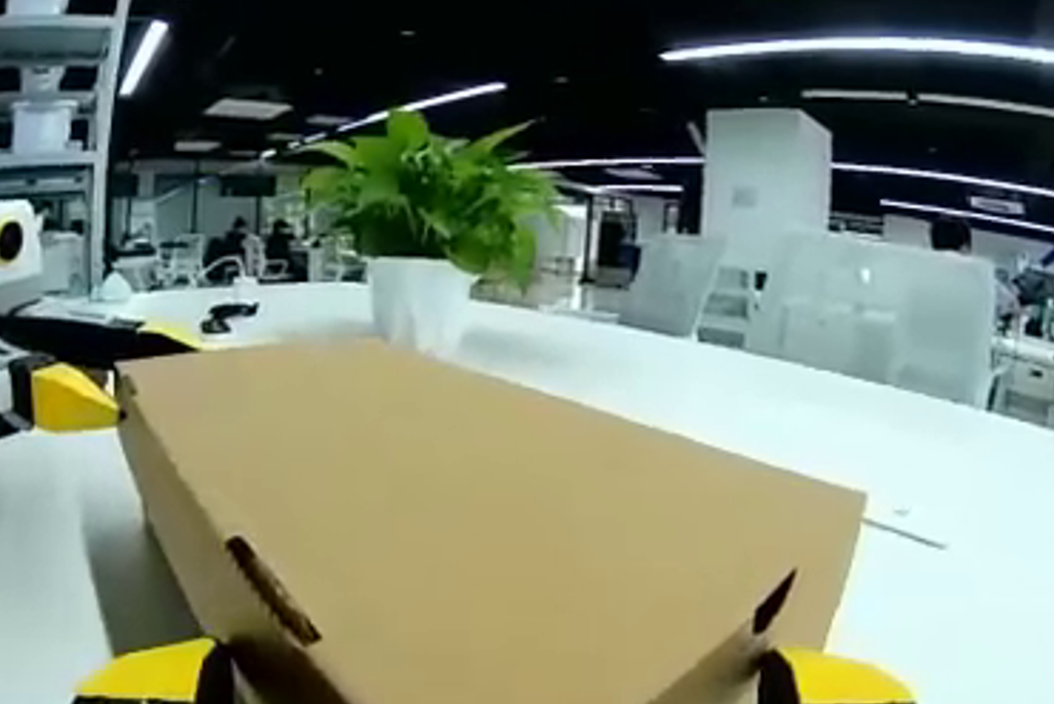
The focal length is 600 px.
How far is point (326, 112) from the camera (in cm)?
515.3
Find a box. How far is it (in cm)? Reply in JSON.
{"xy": [497, 599], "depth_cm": 10.2}
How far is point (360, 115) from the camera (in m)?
5.230
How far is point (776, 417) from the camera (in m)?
0.591
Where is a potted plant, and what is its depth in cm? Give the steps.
Pixel: (440, 209)
Endpoints: (364, 255), (548, 179)
Size in the image = sqrt((548 - 364)**2 + (255 - 179)**2) = 199 px
Physical size ~ 27.7 cm
Distance from the camera = focal length * physical size / size in the image = 600 * 27.7 / 199 = 83.5 cm
